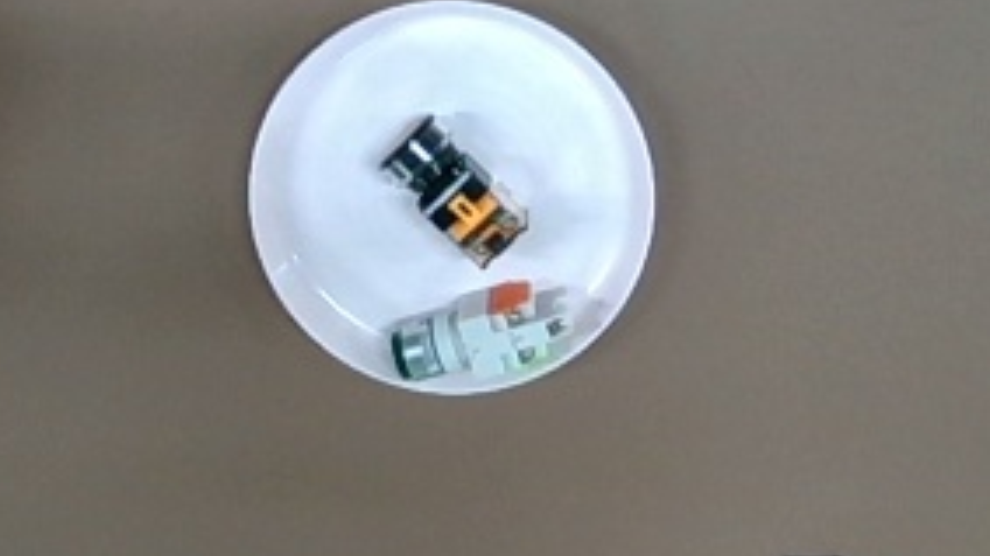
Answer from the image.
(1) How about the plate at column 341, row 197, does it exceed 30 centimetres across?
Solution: no
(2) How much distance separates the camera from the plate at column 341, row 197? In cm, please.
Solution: about 63.5 centimetres
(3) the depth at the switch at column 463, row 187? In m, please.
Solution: about 0.601 metres
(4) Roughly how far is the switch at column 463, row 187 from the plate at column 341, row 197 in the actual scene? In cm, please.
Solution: about 6.7 centimetres
